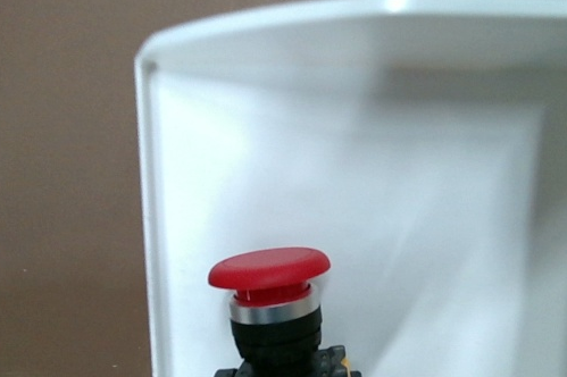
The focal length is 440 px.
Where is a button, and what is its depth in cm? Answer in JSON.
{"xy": [269, 269], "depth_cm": 13.2}
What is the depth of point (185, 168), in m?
0.16
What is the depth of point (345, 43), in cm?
14.9
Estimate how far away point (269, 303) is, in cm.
13.3
